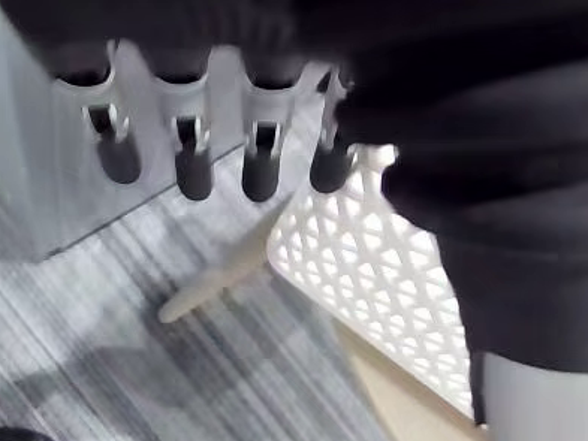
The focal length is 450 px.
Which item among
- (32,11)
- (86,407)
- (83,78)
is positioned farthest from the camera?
(86,407)

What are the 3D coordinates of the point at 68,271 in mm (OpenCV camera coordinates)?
(-279, 63, 548)

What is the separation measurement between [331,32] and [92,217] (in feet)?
1.69

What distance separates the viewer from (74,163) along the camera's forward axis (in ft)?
1.28

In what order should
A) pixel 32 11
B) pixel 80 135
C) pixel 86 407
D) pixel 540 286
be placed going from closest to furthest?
pixel 540 286, pixel 32 11, pixel 80 135, pixel 86 407

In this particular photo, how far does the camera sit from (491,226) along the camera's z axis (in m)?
0.06

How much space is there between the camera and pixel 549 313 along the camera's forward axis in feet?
0.21

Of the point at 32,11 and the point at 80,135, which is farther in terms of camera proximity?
the point at 80,135

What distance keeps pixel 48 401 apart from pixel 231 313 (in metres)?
0.24

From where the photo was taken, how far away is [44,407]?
1.618 feet

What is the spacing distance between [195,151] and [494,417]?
12.6 cm

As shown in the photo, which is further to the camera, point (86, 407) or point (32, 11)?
point (86, 407)

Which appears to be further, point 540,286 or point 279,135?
point 279,135

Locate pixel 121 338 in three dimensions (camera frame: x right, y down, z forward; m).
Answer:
(-0.214, 0.147, 0.547)

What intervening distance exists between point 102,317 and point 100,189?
0.580 feet

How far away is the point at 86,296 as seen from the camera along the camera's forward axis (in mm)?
546

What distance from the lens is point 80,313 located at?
537mm

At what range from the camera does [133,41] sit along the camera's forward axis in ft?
0.29

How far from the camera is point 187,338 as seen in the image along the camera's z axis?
57.6 centimetres

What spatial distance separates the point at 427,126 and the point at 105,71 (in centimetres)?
9.7

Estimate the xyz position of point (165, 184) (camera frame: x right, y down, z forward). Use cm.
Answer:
(-16.5, -4.5, 57.6)

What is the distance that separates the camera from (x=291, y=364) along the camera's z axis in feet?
2.02

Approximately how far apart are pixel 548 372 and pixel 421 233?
0.09 meters
